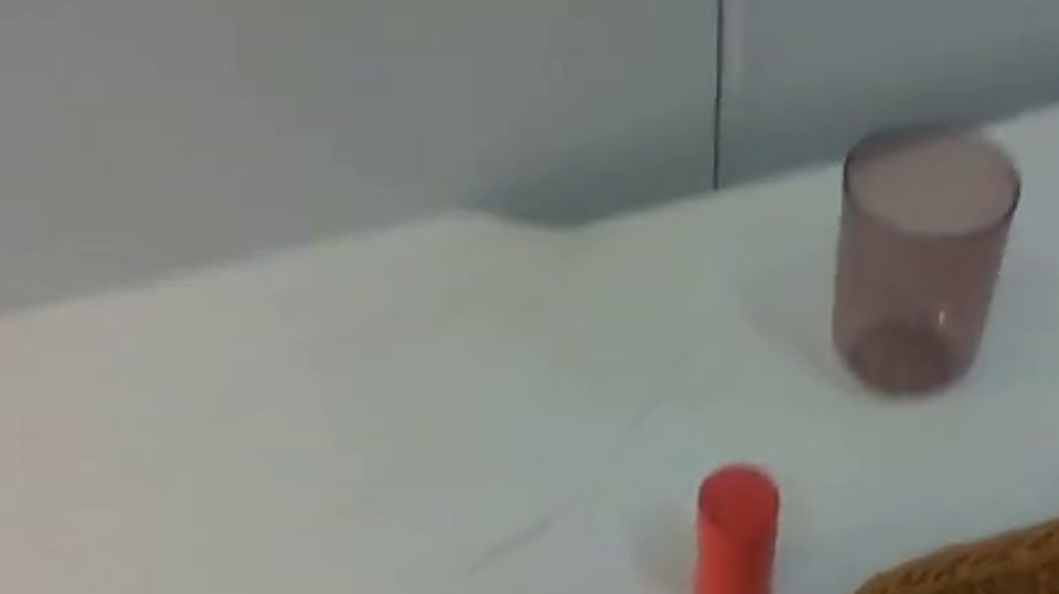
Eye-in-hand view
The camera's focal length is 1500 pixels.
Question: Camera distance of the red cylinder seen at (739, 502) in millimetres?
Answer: 533 mm

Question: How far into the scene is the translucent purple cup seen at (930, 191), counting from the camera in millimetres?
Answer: 612 mm

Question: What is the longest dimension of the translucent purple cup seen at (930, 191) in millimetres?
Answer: 114 mm

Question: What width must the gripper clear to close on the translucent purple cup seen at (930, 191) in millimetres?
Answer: 68 mm

